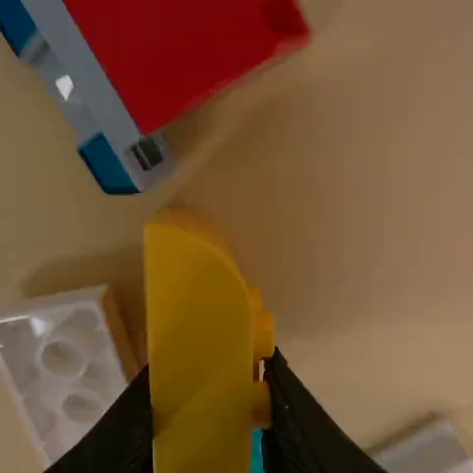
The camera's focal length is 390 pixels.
sideways and vertical correction to aim the gripper at the yellow block seen at (198, 335)? (in cm) Leave out the unit. Use signs: + is right and down.
[-0.3, -2.8]
How much distance separates the camera from the yellow block seen at (198, 335)? (in cm) Leave out the unit.
6.8
